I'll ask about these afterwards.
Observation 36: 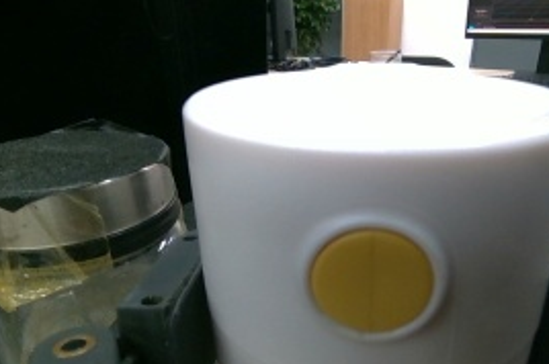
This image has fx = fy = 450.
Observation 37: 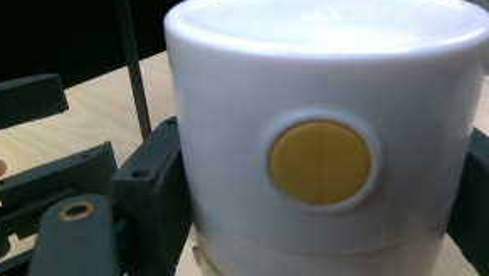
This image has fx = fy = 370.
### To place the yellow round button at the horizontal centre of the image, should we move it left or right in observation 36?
left

